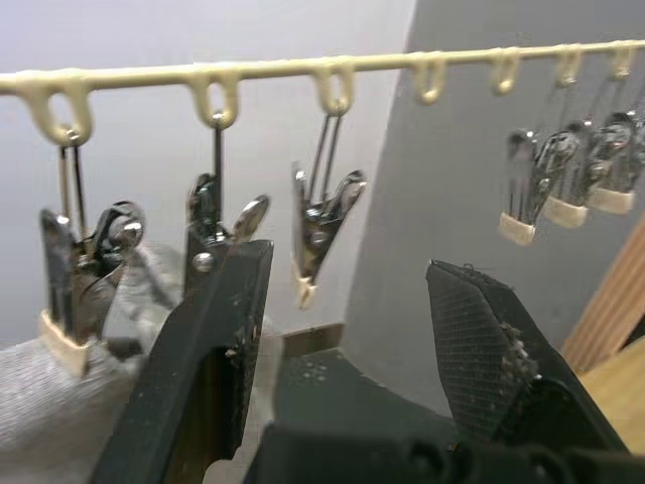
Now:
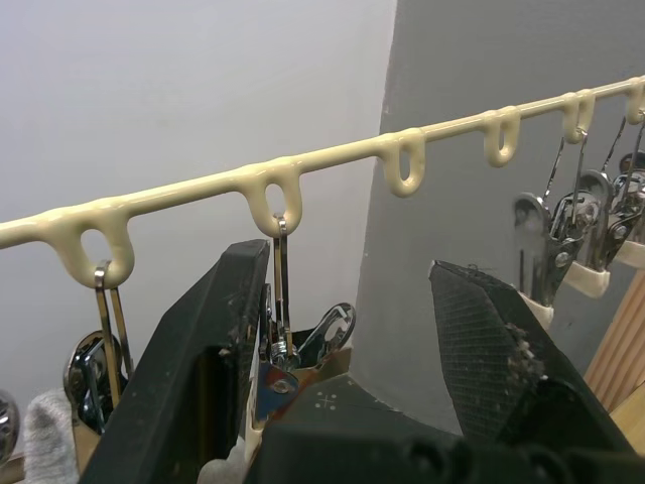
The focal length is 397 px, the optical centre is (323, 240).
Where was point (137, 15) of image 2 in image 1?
out of view
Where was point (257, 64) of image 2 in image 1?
[277, 25]
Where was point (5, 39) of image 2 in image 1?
out of view
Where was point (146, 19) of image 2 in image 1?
out of view
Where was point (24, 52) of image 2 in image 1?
out of view
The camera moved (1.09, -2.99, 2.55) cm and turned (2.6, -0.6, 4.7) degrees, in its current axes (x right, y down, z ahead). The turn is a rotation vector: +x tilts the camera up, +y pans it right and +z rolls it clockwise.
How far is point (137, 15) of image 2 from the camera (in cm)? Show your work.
Same point in image 1: out of view, so can't triangulate
Estimated depth ≈ 50.9 cm
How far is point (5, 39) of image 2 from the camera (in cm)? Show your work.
Same point in image 1: out of view, so can't triangulate
Estimated depth ≈ 45.3 cm
